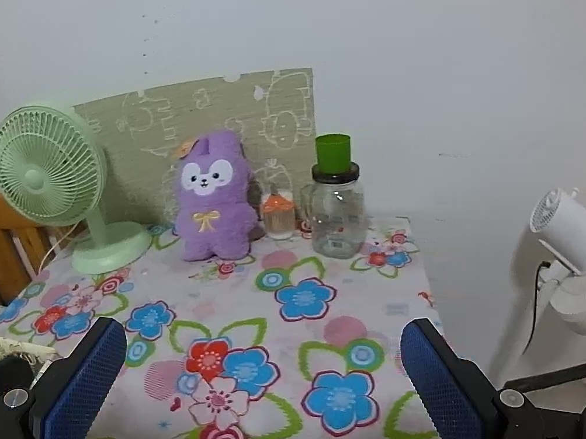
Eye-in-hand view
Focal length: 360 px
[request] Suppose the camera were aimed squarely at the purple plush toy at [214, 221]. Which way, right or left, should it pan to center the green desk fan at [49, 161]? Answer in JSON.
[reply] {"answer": "left"}
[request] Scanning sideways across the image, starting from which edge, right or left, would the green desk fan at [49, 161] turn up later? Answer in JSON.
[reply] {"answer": "right"}
